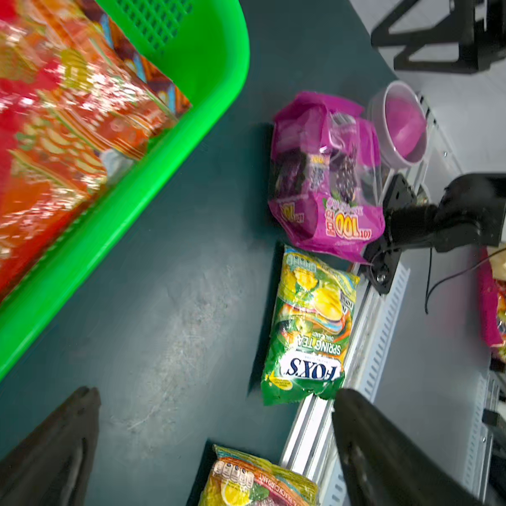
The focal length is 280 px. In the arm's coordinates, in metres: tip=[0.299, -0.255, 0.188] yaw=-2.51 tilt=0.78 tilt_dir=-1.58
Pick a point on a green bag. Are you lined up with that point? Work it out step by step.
Green bag: pixel (312, 317)
Where the gripper would land if lowered straight down: (114, 334)
Offset right in the picture ≈ 0.210 m
Offset up in the picture ≈ 0.005 m
Picture right, in the arm's axes = (cos(yaw), sin(yaw)) = (cos(-2.51), sin(-2.51)) = (-0.807, -0.590)
Picture up, in the arm's axes = (-sin(yaw), cos(yaw)) = (0.590, -0.807)
Move = offset right × picture right + offset up × picture up = 0.210 × (-0.807, -0.590) + 0.005 × (0.590, -0.807) = (-0.167, -0.128) m
Target = tip + move = (0.299, -0.255) + (-0.167, -0.128) = (0.132, -0.383) m
Distance to move = √((-0.167)² + (-0.128)²) = 0.210 m
Lined up (within 0.02 m)? 0.210 ≥ 0.02, so no
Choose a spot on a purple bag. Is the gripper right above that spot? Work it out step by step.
Purple bag: pixel (324, 178)
Where the gripper would land if lowered straight down: (114, 334)
Offset right in the picture ≈ 0.192 m
Offset up in the picture ≈ 0.143 m
Picture right, in the arm's axes = (cos(yaw), sin(yaw)) = (cos(-2.51), sin(-2.51)) = (-0.807, -0.590)
Picture up, in the arm's axes = (-sin(yaw), cos(yaw)) = (0.590, -0.807)
Move = offset right × picture right + offset up × picture up = 0.192 × (-0.807, -0.590) + 0.143 × (0.590, -0.807) = (-0.071, -0.229) m
Target = tip + move = (0.299, -0.255) + (-0.071, -0.229) = (0.228, -0.484) m
Distance to move = √((-0.071)² + (-0.229)²) = 0.240 m
Lined up (within 0.02 m)? 0.240 ≥ 0.02, so no
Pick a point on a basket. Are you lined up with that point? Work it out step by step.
Basket: pixel (192, 37)
Where the gripper would land if lowered straight down: (114, 334)
Offset right in the picture ≈ 0.039 m
Offset up in the picture ≈ 0.231 m
Picture right, in the arm's axes = (cos(yaw), sin(yaw)) = (cos(-2.51), sin(-2.51)) = (-0.807, -0.590)
Picture up, in the arm's axes = (-sin(yaw), cos(yaw)) = (0.590, -0.807)
Move = offset right × picture right + offset up × picture up = 0.039 × (-0.807, -0.590) + 0.231 × (0.590, -0.807) = (0.105, -0.209) m
Target = tip + move = (0.299, -0.255) + (0.105, -0.209) = (0.404, -0.464) m
Distance to move = √(0.105² + (-0.209)²) = 0.234 m
Lined up (within 0.02 m)? 0.234 ≥ 0.02, so no
